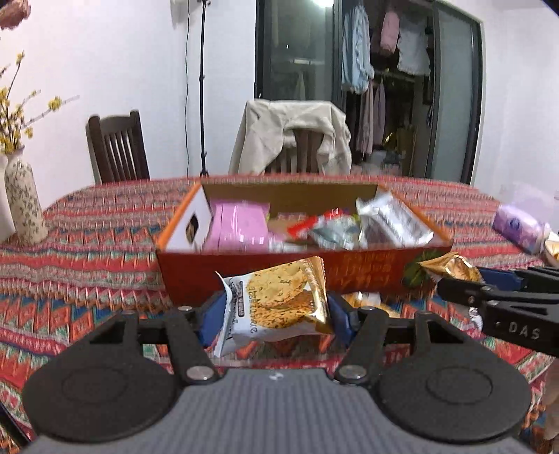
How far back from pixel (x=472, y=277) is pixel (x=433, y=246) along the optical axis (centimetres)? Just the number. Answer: 8.4
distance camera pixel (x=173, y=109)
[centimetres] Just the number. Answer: 144.9
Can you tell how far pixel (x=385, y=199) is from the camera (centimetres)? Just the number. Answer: 31.0
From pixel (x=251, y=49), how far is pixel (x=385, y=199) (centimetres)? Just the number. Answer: 186.2
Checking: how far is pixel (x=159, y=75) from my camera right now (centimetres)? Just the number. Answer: 119.6
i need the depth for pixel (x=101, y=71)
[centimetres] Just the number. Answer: 67.3
